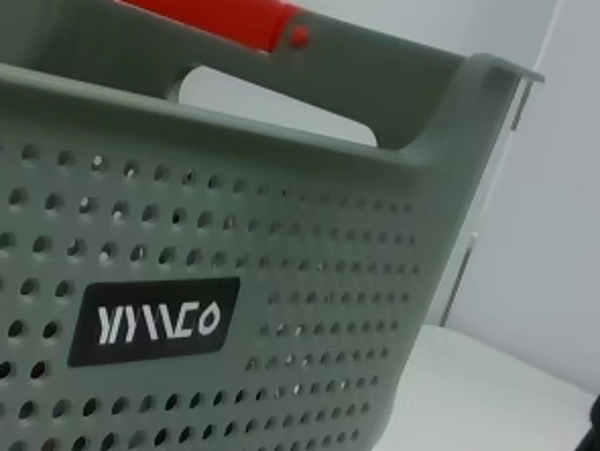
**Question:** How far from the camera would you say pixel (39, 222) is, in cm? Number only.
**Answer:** 27.0

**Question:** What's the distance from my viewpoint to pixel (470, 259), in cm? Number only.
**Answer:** 97.7

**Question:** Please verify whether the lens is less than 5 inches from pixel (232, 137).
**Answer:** No

